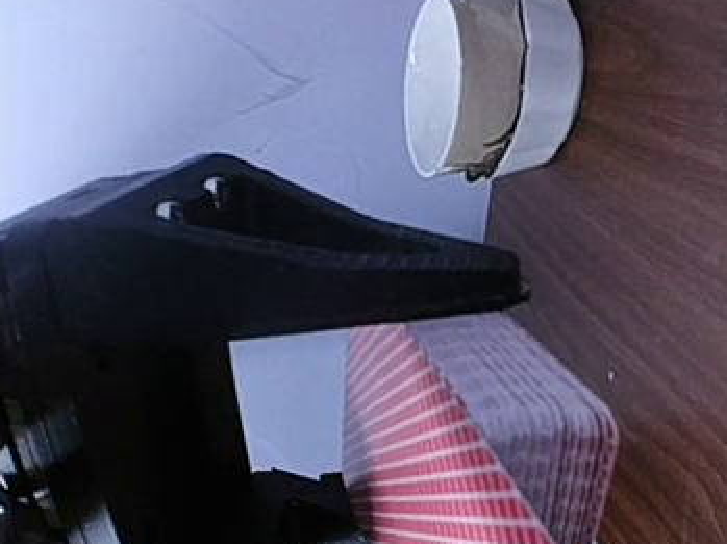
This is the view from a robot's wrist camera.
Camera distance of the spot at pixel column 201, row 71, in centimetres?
51.9 centimetres

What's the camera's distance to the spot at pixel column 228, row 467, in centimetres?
18.1 centimetres

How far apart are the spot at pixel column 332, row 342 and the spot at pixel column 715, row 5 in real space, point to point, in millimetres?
451 millimetres

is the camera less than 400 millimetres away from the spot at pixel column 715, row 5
yes

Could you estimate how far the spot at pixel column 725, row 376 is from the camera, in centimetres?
27.2 centimetres

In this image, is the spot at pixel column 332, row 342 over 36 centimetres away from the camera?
yes

